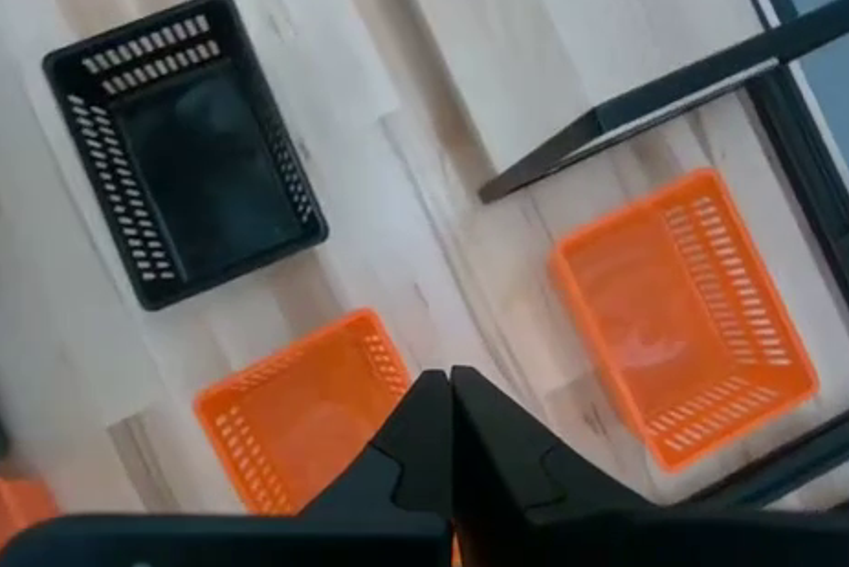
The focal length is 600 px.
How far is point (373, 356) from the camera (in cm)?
38.1
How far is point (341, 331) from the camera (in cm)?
35.9
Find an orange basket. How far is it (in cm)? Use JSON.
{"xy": [690, 318], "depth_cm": 40.2}
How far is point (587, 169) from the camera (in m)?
0.405
